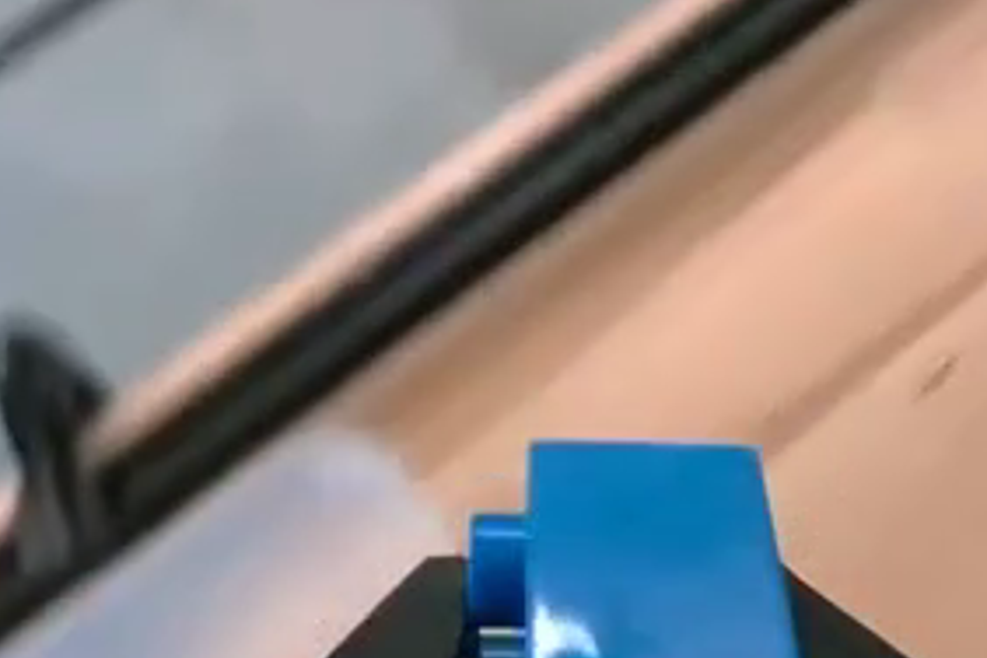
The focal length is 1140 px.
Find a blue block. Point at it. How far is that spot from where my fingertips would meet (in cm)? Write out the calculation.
Where the fingertips would meet: at (596, 618), depth ~ 11.0 cm
Blue block: at (659, 617), depth ~ 8.2 cm
Ahead = object depth - fingertip depth = 8.2 - 11.0 = -2.8 cm
Right of the fingertips ~ 0.2 cm
Down from the fingertips ~ -0.5 cm
Distance = sqrt(ahead**2 + right**2 + down**2) = sqrt((-2.8)**2 + 0.2**2 + (-0.5)**2) = 2.9 cm
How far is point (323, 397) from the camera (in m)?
0.33
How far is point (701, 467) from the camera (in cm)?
9.4
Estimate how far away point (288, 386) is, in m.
0.32
